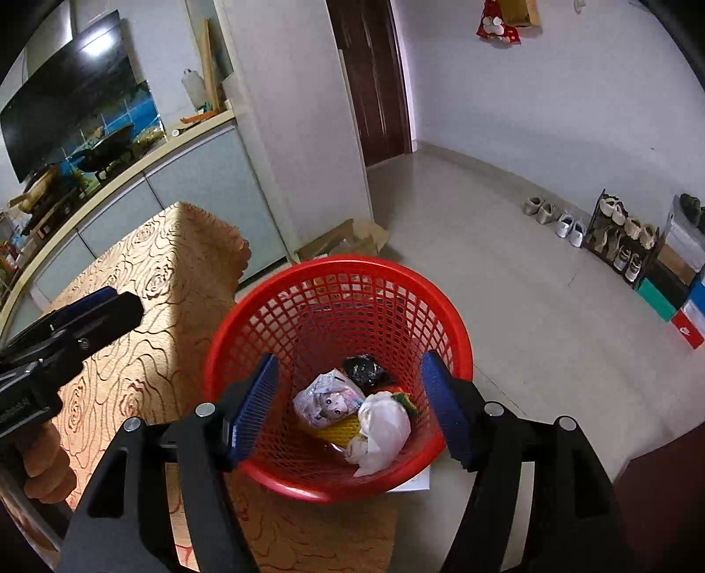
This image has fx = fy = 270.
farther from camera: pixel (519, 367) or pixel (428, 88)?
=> pixel (428, 88)
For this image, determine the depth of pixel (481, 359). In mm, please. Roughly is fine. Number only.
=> 810
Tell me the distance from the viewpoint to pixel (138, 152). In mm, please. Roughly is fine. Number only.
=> 820
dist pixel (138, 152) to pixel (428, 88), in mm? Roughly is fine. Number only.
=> 1858
